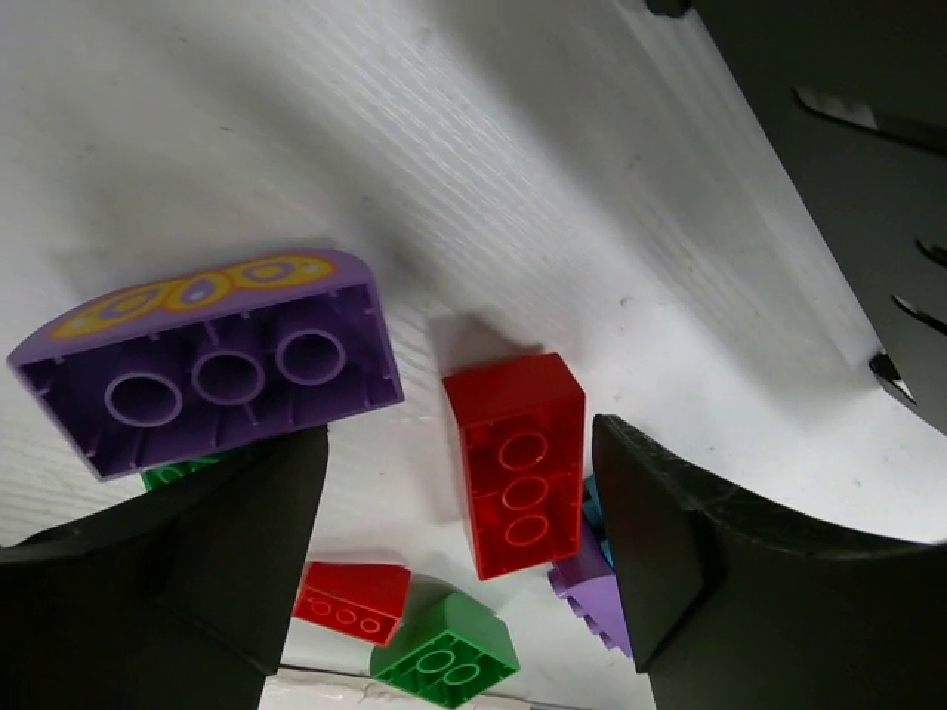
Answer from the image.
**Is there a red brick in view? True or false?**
true

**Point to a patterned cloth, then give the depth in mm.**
I'd need a view that shows the patterned cloth, and this one doesn't.

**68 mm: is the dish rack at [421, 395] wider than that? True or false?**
I don't see a dish rack.

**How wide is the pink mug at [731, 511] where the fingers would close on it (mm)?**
The camera can't see the pink mug from here.

